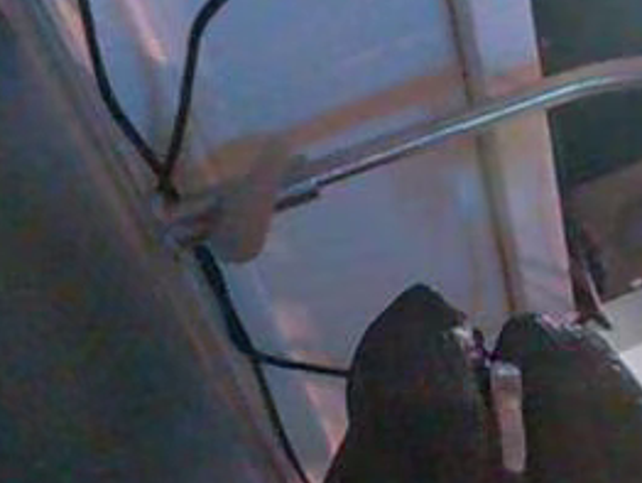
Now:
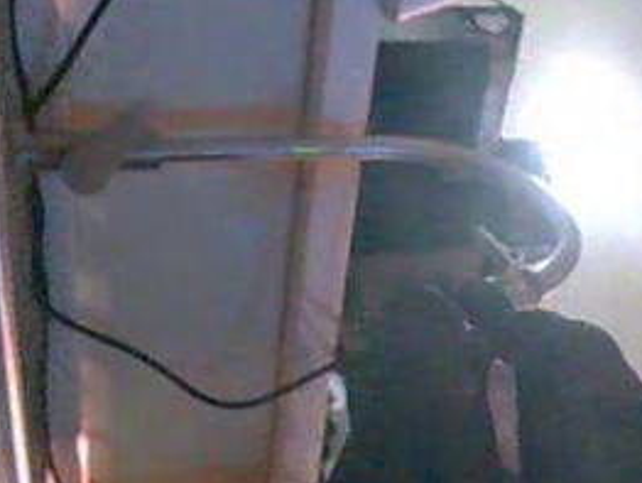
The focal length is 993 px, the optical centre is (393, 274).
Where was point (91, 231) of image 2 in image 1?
[277, 269]
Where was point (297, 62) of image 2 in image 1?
[437, 16]
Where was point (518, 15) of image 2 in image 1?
out of view
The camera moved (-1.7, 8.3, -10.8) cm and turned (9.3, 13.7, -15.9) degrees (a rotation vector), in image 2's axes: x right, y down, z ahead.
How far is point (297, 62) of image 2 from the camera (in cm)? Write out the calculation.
In image 1: (437, 16)
Lens distortion: small
With the camera's turn undone = (437, 16) rotated by (-9.3, -13.7, 15.9) degrees = (248, 168)
Shift in y = 168 - 62 = 106 px
Pixels from centre = 168 - 274 = -106 px
Depth = (focal length * move down - pixels from centre * move ahead) / shift = (993 * 8.3 - (-106) * (-10.8)) / 106 = (8241.9 - 1144.8) / 106 = 7097.1 / 106 = 67.0 cm
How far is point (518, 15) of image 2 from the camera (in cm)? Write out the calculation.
In image 1: out of view, so can't triangulate
Depth by eye: about 95.7 cm
